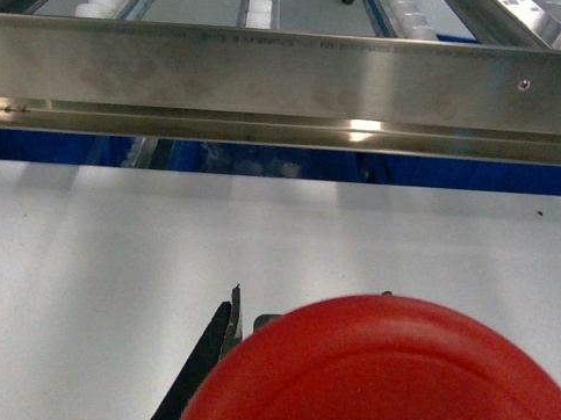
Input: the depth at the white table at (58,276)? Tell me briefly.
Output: Depth: 38.6 cm.
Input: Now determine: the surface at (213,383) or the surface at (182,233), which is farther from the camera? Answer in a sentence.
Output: The farther one is the surface at (182,233).
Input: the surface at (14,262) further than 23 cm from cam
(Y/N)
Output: Y.
